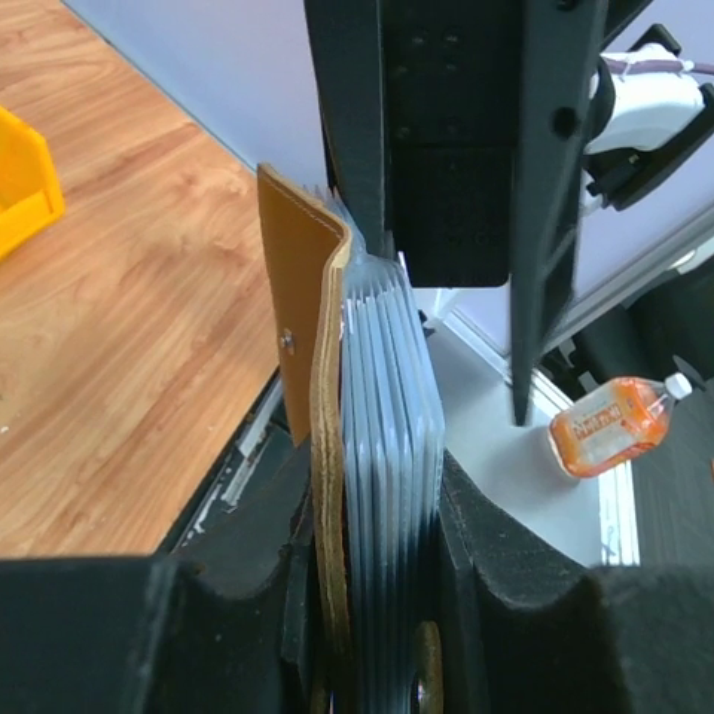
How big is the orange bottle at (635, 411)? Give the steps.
Physical size ≈ 20.3 cm
Opposite edges: (555, 455), (689, 382)
Size in pixels = √((689 - 555)² + (455 - 382)²) = 153 px
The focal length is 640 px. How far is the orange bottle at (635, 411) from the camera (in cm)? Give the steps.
Distance from the camera = focal length × physical size / size in pixels = 640 × 20.3 / 153 = 84.9 cm
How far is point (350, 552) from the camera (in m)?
0.099
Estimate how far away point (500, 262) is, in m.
0.224
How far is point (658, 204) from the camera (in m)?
0.803
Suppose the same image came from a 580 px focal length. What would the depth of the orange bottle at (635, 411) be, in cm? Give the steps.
Distance from the camera = focal length × physical size / size in pixels = 580 × 20.3 / 153 = 77.0 cm
